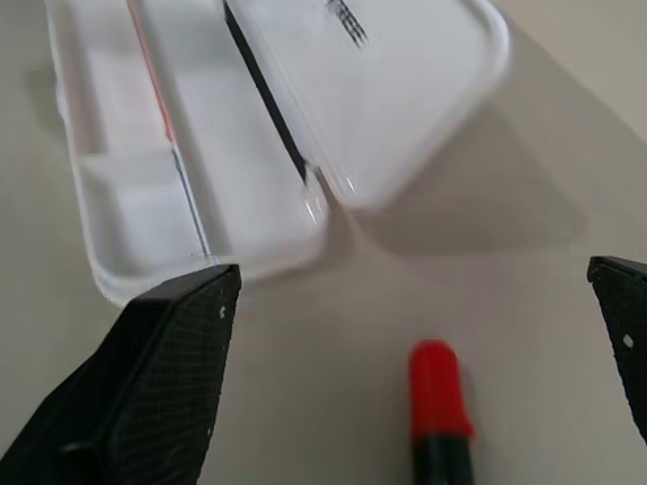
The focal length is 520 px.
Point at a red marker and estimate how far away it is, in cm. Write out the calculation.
Location: (441, 430)
Edge pixels: (413, 447), (468, 443)
Size in pixels = √((468 − 413)² + (447 − 443)²) = 55 px
Physical size ≈ 1.8 cm
Distance from the camera = focal length × physical size ÷ size in pixels = 520 × 1.8 ÷ 55 = 17.0 cm
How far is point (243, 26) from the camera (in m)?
0.262
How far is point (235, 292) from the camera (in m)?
0.101
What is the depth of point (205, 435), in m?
0.080
